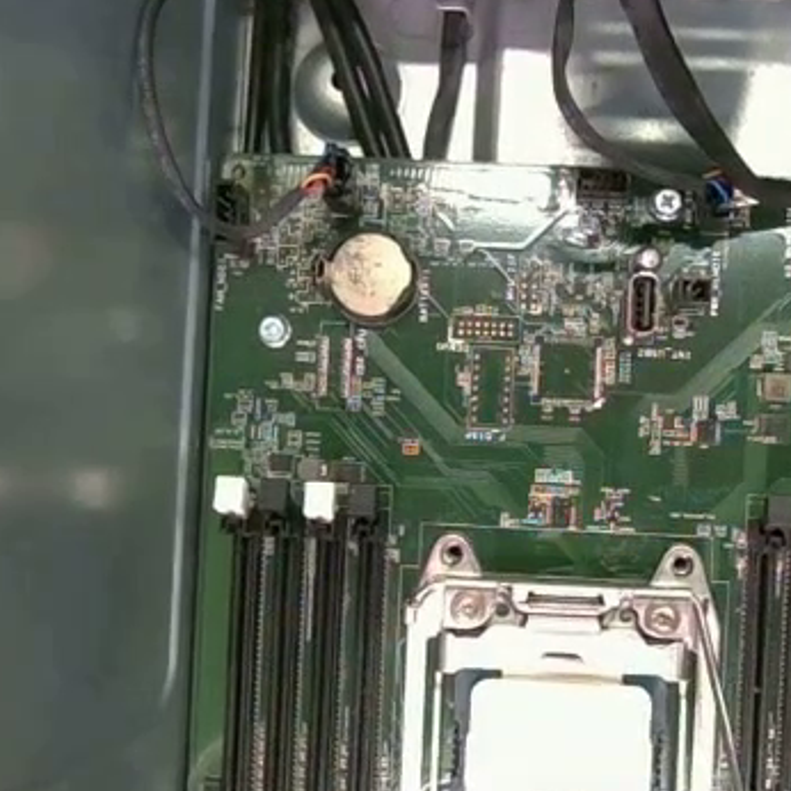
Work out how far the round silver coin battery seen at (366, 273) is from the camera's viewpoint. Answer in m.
Close to 0.217 m.
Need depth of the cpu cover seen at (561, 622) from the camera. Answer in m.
That's 0.215 m.
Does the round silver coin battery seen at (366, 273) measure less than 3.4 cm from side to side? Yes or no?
yes
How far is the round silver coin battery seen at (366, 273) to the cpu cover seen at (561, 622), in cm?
9.6 cm
